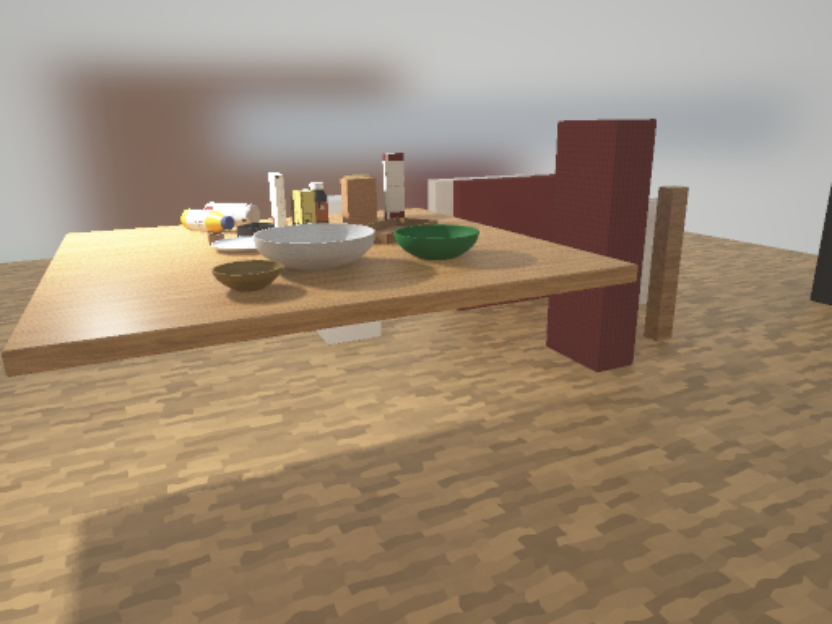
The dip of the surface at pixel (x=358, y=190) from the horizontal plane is 90°.
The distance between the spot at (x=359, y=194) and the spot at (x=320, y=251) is 44.5 cm.
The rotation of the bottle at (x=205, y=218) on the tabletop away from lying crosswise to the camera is 30°.
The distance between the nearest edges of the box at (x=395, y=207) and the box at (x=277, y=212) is 23.5 cm.
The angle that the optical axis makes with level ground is 17°.
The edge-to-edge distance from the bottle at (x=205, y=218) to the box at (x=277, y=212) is 8.6 cm.
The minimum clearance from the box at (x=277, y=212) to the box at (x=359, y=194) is 12.4 cm.
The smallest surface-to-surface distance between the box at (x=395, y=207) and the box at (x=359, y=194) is 4.4 cm.
